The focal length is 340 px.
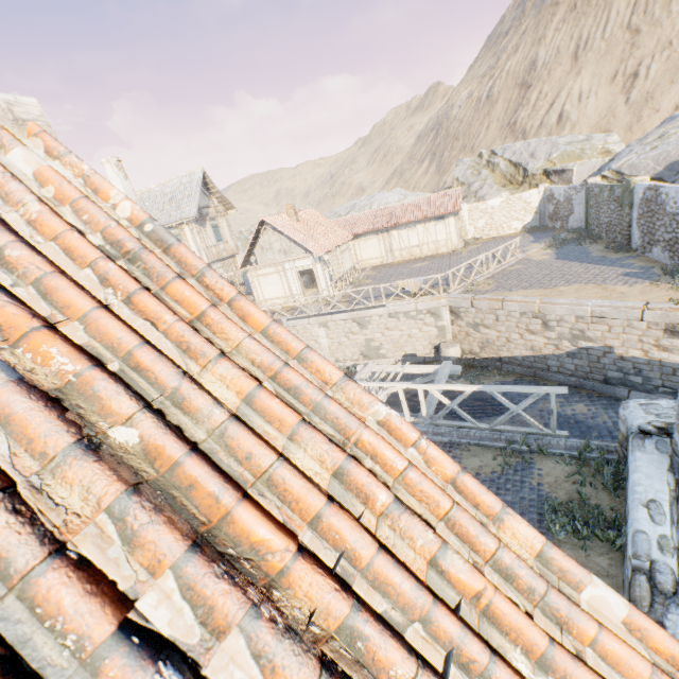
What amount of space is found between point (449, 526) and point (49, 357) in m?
1.54

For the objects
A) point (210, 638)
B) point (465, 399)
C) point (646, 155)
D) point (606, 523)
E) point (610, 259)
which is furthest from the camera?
point (646, 155)

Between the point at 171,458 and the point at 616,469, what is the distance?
721 centimetres

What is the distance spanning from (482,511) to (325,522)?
2.46 ft

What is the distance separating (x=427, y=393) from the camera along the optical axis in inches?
603

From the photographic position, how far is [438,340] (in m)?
17.6

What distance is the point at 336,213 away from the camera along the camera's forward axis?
43375 millimetres

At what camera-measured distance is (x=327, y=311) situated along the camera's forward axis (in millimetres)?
18938

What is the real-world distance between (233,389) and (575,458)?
7011mm

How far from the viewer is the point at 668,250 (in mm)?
13508

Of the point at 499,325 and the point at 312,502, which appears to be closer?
the point at 312,502

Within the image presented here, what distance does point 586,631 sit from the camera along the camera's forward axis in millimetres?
1246

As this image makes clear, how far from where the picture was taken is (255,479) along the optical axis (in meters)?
1.15

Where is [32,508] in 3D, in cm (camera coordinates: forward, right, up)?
(83, -75, -41)

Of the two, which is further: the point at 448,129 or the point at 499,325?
the point at 448,129

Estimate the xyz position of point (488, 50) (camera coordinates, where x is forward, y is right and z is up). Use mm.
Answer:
(78750, 34576, 67061)

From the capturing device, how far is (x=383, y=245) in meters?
29.0

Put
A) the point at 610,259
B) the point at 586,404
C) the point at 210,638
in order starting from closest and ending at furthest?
the point at 210,638 → the point at 586,404 → the point at 610,259

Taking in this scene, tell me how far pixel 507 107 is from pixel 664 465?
222 feet

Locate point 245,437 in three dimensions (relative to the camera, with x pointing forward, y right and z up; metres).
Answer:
(1.17, -0.32, -0.34)

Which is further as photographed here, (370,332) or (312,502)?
(370,332)

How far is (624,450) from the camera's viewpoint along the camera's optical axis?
5.56 m

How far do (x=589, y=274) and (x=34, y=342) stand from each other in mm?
18374
